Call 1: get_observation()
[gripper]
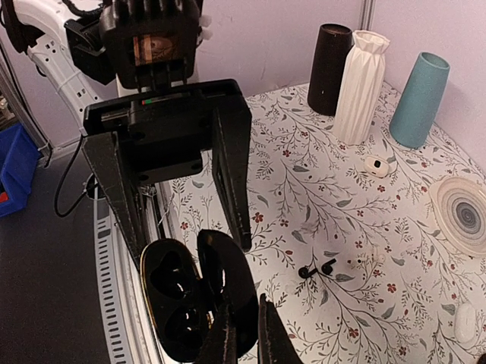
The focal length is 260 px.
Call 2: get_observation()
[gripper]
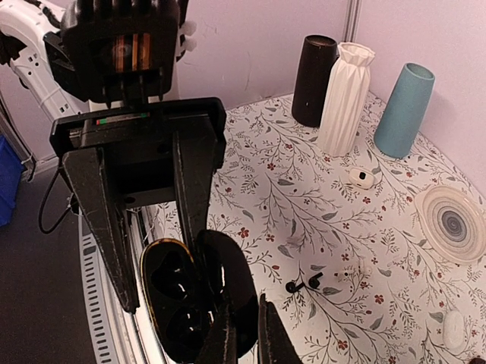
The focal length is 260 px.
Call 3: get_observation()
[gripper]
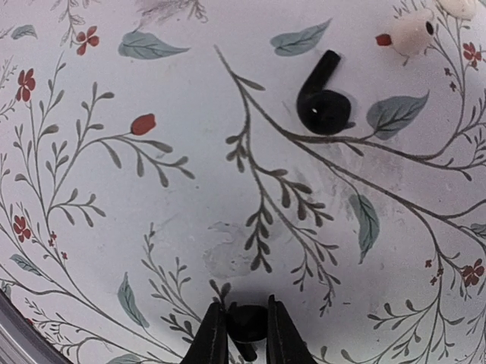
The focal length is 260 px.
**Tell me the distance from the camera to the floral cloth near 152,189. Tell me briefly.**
That's 9.4 centimetres.

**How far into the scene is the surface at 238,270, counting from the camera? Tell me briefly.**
The camera is 9.4 centimetres from the surface at 238,270.

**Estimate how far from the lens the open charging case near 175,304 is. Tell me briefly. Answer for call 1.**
9.0 centimetres, roughly.

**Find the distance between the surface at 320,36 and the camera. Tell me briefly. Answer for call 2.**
Estimated at 49.6 centimetres.

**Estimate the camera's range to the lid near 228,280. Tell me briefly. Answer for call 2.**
Roughly 9.0 centimetres.

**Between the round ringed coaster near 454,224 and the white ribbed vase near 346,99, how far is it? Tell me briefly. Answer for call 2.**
Just about 34.6 centimetres.

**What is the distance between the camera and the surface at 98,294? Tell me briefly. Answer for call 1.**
Approximately 36.0 centimetres.

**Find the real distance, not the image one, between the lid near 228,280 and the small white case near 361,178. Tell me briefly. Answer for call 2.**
Roughly 46.7 centimetres in a straight line.

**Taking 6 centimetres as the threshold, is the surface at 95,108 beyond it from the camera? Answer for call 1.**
Yes.

